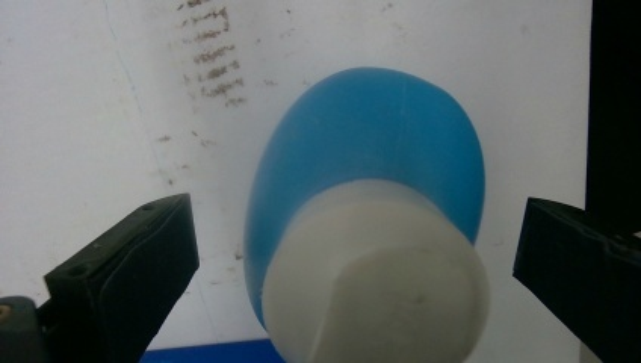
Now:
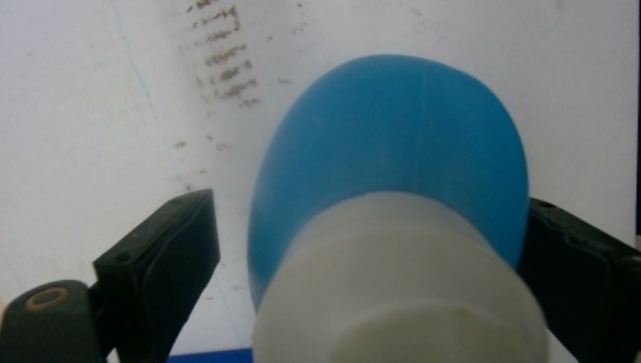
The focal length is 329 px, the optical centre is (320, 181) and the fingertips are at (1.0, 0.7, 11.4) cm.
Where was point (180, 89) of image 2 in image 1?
[167, 85]
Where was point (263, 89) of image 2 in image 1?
[250, 89]
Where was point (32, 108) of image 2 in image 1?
[8, 94]
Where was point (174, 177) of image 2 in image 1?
[156, 171]
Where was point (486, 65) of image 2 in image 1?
[458, 80]
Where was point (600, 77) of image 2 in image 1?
[556, 96]
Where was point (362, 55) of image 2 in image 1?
[347, 63]
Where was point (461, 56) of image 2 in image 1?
[436, 70]
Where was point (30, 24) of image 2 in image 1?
[12, 10]
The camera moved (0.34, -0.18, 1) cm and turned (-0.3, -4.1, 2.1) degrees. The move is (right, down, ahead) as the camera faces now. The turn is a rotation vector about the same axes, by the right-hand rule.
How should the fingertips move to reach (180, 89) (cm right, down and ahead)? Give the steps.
In image 1: (167, 85)
Lens distortion: small
With the camera's turn undone = (167, 85) rotated by (0.3, 4.1, -2.1) degrees = (191, 91)
Disparity in x = 191 − 180 = 11 px
Pixels from centre = 191 − 320 = -129 px
Depth = (focal length × move right − pixels from centre × move ahead) / disparity = (329 × 0.34 − (-129) × 1) / 11 = (111.86 − (-129)) / 11 = 240.86 / 11 = 21.9 cm
Right of the camera = (x − centre x) × depth / focal length = (180 − 320) × 21.9 / 329 = -9.3 cm
Down from the camera = (y − centre y) × depth / focal length = (89 − 181) × 21.9 / 329 = -6.1 cm
From the fingertips = (right, down, depth) − fingertips = (-9.3, -6.1, 21.9) − (1.0, 0.7, 11.4) = (-10.3, -6.8, 10.5) cm
If I closed now, would that point be between the fingertips? no
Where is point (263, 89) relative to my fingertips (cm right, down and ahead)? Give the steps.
In image 1: (250, 89)
Lens distortion: small
With the camera's turn undone = (250, 89) rotated by (0.3, 4.1, -2.1) degrees = (271, 91)
Disparity in x = 271 − 263 = 8 px, too small to triangulate
Estimated depth ≈ 21.4 cm
Right of the camera = (x − centre x) × depth / focal length = (263 − 320) × 21.4 / 329 = -3.7 cm
Down from the camera = (y − centre y) × depth / focal length = (89 − 181) × 21.4 / 329 = -6.0 cm
From the fingertips = (right, down, depth) − fingertips = (-3.7, -6.0, 21.4) − (1.0, 0.7, 11.4) = (-4.7, -6.7, 10.0) cm
If I closed now, would that point be between the fingertips? no
